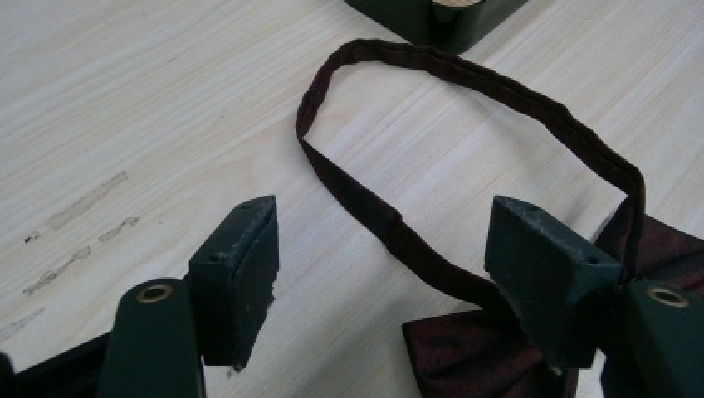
**Question:** Give me the depth of the spot at (175, 120). In centimetres, please. A rough figure will do. Say it as you would aloud.
**Answer:** nineteen centimetres

**Question:** distance from camera to the spot at (386, 198)? In centimetres, please. A rough figure will do. Say it as you would aloud.
**Answer:** sixteen centimetres

**Question:** I'm checking: the spot at (168, 204) further than 10 centimetres from the camera? Answer yes or no.
**Answer:** yes

